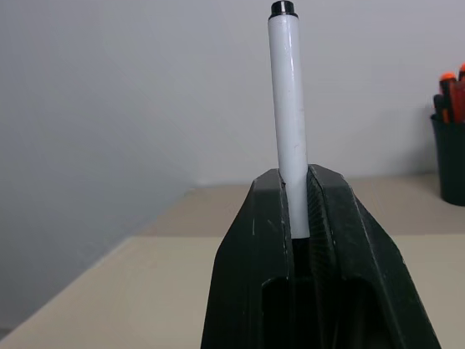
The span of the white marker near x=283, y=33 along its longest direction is 6.9 cm.
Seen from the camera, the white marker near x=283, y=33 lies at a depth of 9.6 cm.
